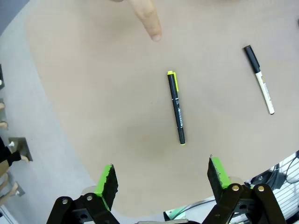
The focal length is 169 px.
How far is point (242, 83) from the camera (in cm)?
26.7
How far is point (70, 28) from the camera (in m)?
0.288
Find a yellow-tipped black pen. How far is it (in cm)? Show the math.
Location: (177, 107)
Endpoints: (170, 71), (184, 144)
Apparent span = √((184 − 170)² + (144 − 71)²) = 74 px
Physical span ≈ 13.2 cm
Depth = focal length × physical span / apparent span = 169 × 13.2 / 74 = 30.1 cm
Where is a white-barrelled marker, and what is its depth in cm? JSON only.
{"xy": [261, 81], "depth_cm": 25.3}
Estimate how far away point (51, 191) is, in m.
1.554
